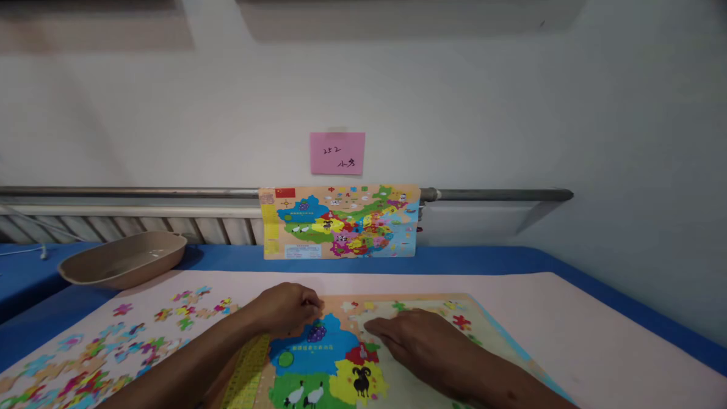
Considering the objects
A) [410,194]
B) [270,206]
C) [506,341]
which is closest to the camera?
[506,341]

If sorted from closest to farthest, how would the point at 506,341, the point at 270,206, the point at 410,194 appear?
1. the point at 506,341
2. the point at 270,206
3. the point at 410,194

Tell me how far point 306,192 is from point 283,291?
0.311m

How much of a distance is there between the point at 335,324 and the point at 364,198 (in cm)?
36.1

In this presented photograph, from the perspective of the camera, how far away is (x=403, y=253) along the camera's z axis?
57.4cm

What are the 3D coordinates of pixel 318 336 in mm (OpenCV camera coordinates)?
(-75, 294, 308)

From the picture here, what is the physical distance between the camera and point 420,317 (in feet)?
0.957

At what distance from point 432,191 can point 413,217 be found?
0.333 feet

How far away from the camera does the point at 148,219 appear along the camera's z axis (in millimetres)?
480

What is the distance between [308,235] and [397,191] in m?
0.285

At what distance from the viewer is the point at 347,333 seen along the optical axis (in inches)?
12.64

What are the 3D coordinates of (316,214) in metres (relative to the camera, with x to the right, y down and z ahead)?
(-0.129, 0.038, 0.509)

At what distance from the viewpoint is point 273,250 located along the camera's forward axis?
1.647ft

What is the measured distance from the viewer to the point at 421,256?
589 mm

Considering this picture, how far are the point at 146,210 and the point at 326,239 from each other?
0.549 meters

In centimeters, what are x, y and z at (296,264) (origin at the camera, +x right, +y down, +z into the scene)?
(-18.6, 22.5, 51.0)

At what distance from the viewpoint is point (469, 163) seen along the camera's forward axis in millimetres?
1854

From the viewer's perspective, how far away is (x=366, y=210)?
0.532 metres

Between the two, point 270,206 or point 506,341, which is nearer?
point 506,341

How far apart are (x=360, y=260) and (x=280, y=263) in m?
0.225

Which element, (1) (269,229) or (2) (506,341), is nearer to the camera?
(2) (506,341)

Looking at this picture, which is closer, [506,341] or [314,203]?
[506,341]

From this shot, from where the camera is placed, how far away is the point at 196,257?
478mm
